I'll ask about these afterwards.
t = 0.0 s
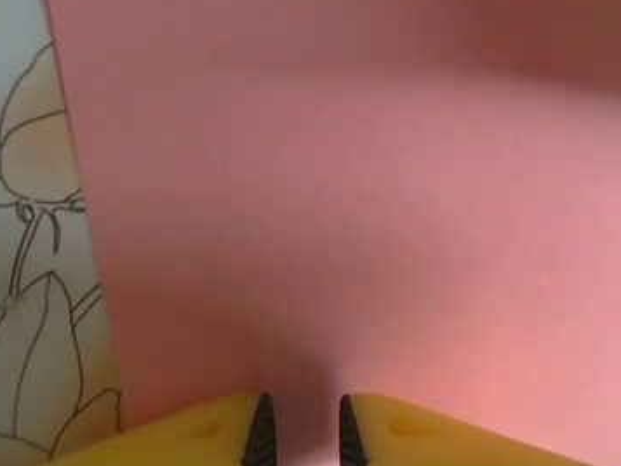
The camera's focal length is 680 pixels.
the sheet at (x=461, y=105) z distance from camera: 0.096 meters
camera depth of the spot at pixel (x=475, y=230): 0.103 meters
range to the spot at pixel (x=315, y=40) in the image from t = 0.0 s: 0.085 meters
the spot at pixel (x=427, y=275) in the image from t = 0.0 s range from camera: 0.102 meters
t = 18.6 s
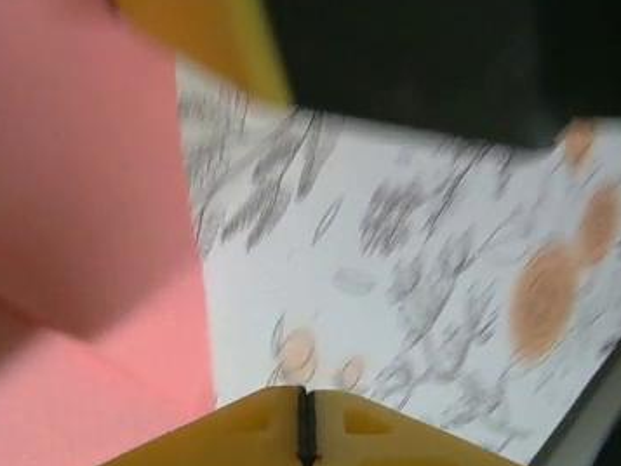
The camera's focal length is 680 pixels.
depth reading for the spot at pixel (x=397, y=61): 0.081 meters
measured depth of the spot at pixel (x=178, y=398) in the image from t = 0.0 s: 0.090 meters
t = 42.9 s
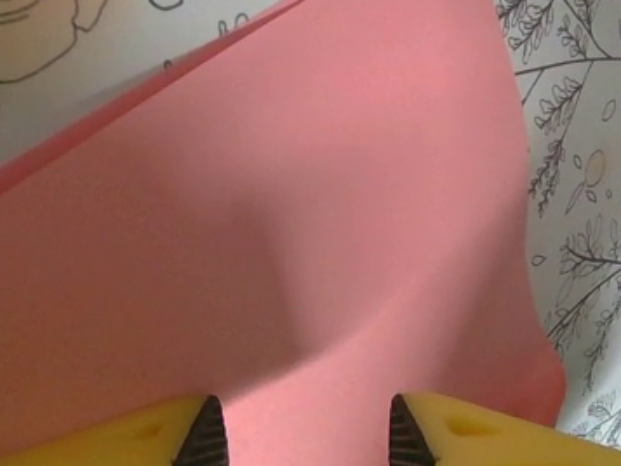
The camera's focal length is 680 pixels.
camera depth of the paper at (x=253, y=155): 0.089 meters
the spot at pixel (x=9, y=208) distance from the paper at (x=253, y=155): 0.032 meters
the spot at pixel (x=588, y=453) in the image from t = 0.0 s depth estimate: 0.130 meters
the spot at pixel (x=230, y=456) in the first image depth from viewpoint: 0.074 meters
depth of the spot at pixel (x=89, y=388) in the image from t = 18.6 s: 0.120 meters
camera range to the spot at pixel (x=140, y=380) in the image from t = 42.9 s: 0.086 meters
